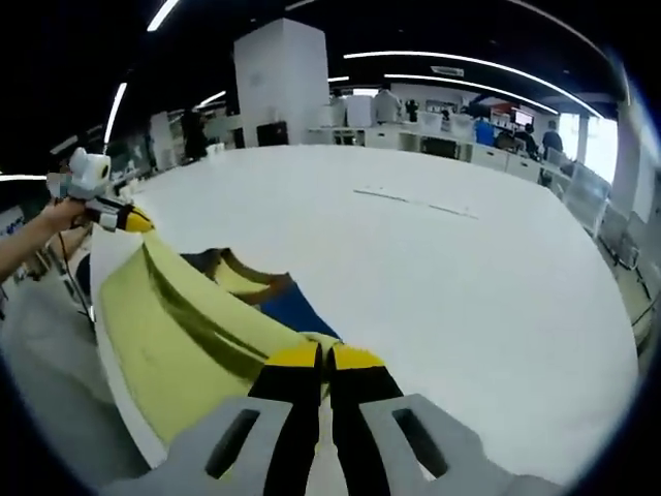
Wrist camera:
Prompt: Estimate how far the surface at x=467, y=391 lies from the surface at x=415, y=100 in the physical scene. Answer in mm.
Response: 6659 mm.

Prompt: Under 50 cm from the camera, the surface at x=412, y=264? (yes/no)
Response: Yes.

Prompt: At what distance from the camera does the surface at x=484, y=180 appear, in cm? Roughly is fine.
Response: 57 cm.

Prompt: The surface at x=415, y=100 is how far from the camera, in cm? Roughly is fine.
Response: 469 cm.

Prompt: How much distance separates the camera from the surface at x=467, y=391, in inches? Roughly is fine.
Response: 5 in.

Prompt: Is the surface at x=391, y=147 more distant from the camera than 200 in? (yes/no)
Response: No.

